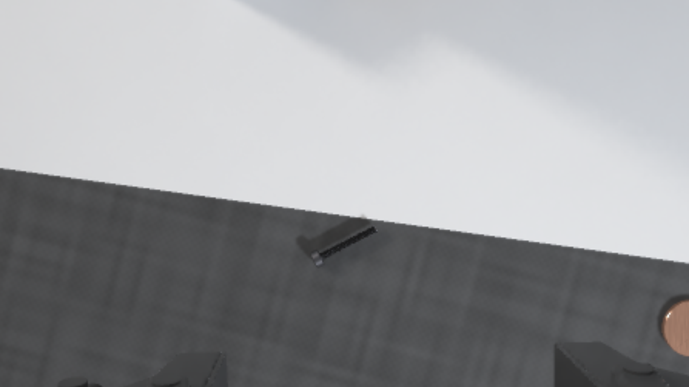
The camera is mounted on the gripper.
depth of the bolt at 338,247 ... 21.8cm
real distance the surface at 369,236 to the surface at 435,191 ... 2.6cm
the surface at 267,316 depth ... 22.3cm
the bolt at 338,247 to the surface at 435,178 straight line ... 3.9cm
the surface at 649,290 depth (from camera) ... 22.5cm
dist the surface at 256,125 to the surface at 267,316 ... 6.3cm
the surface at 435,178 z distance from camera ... 22.1cm
